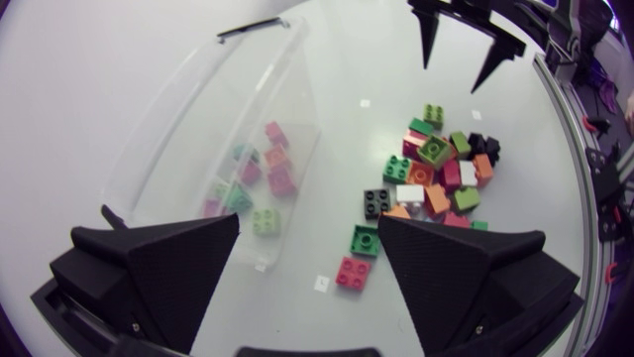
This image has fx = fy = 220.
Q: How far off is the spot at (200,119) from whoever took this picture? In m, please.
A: 0.305 meters.
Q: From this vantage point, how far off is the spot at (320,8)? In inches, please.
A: 26.3 inches.
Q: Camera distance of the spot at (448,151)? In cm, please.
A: 22.6 centimeters.
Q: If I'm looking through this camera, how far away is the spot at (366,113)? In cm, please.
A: 35.1 centimeters.
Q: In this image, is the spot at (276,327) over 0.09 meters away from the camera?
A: Yes.
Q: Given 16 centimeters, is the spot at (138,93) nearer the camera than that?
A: No.
